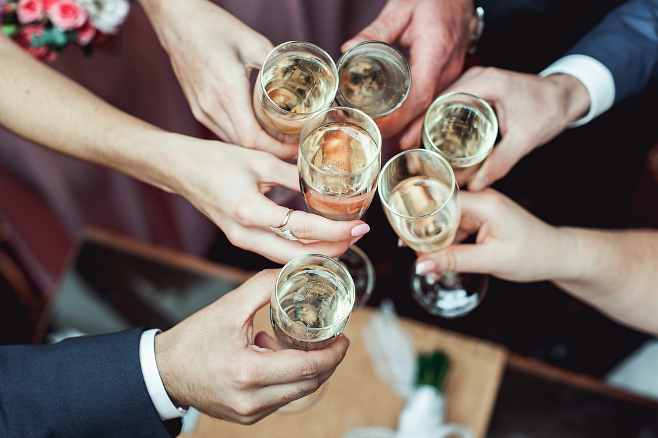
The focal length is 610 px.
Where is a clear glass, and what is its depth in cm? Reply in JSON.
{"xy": [428, 225], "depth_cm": 47.6}
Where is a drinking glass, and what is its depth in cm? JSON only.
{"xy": [341, 176], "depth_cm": 39.1}
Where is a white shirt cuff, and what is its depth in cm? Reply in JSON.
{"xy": [155, 378], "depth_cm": 43.0}
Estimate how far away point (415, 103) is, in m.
0.515
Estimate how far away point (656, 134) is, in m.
0.663
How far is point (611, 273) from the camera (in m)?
0.533
